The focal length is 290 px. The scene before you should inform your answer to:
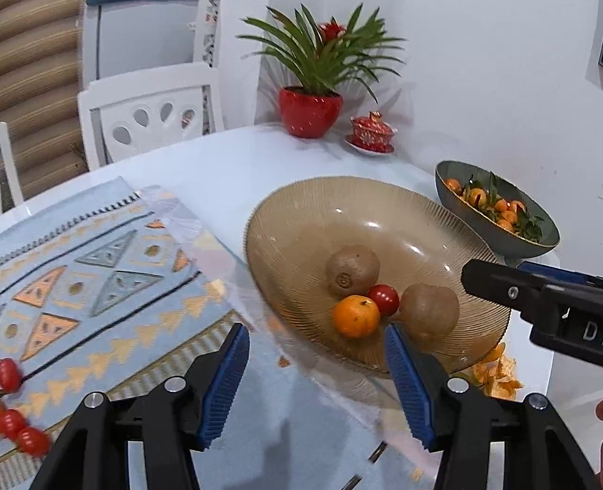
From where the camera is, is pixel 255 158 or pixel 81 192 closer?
pixel 81 192

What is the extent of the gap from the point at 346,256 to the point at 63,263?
1.061 feet

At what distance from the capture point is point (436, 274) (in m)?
0.327

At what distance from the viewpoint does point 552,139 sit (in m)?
0.395

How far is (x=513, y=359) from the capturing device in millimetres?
246

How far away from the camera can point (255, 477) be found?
14.9 centimetres

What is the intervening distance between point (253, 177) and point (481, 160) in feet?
1.585

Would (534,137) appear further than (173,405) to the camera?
Yes

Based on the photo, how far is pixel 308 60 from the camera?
544mm

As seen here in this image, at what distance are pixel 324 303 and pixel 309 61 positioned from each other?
1.726ft

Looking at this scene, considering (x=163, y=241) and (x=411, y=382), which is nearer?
(x=411, y=382)

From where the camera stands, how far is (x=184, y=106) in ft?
2.080

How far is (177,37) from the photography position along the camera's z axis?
0.839 metres

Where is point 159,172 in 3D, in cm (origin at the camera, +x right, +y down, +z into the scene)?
(-25.6, -13.1, 46.9)

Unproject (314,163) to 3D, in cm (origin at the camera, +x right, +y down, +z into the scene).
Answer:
(2.4, -16.2, 56.5)

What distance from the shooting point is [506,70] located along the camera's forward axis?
1.325 feet

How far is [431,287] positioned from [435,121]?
0.490 m

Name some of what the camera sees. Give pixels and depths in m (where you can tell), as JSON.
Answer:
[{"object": "amber glass plate", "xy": [296, 219]}, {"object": "cherry tomato", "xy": [383, 298], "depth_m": 0.272}, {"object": "patterned mat", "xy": [103, 261], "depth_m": 0.272}]
